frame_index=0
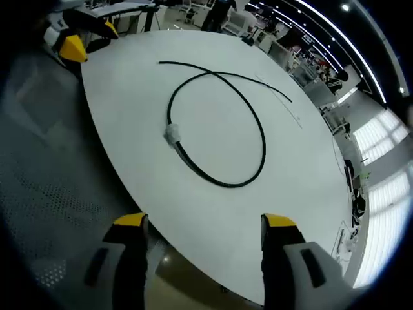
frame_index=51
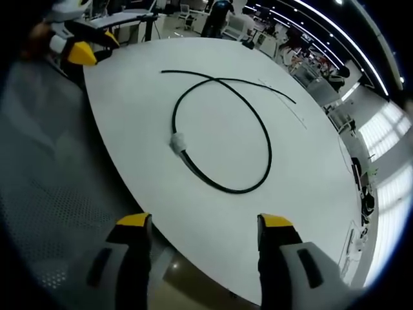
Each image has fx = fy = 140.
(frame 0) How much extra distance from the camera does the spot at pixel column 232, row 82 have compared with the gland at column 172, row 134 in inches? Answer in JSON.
{"result_in": 6.3}

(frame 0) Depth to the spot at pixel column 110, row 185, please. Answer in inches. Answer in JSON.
{"result_in": 6.3}

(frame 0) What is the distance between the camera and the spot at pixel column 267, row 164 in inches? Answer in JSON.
{"result_in": 11.2}

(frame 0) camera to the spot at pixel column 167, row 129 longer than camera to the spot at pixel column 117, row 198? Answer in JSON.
{"result": true}

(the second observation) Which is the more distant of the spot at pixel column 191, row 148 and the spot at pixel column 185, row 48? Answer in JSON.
{"result": "spot at pixel column 185, row 48"}

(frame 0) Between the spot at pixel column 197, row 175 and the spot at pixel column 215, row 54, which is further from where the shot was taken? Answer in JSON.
{"result": "spot at pixel column 215, row 54"}

